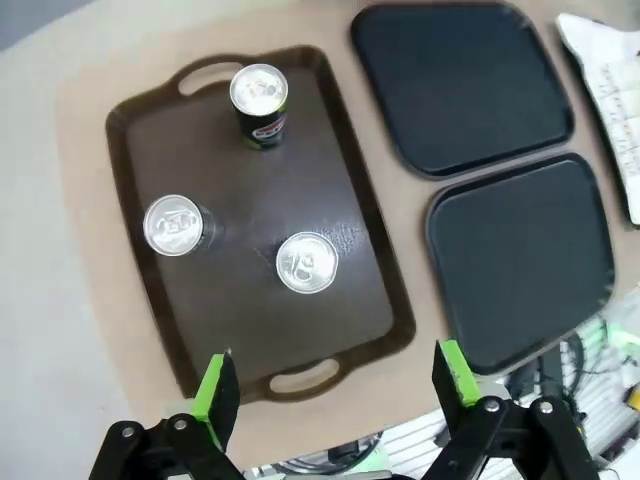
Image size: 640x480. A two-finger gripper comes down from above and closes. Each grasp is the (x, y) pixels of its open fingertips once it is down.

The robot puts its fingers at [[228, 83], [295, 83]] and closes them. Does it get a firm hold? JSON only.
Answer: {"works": true}

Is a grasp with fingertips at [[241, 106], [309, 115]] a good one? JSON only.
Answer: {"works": false, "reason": "finger_hits_object"}

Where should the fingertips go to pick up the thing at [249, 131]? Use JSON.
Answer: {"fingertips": [[224, 107], [297, 96]]}

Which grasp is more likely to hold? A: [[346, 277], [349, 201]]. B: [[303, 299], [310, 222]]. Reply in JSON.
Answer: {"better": "B", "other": "slips"}

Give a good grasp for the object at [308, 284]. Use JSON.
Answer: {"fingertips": [[280, 292], [328, 231]]}

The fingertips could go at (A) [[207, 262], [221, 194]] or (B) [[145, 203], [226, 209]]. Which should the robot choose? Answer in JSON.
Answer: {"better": "B", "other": "slips"}

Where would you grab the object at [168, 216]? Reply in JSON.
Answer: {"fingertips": [[176, 265], [189, 188]]}

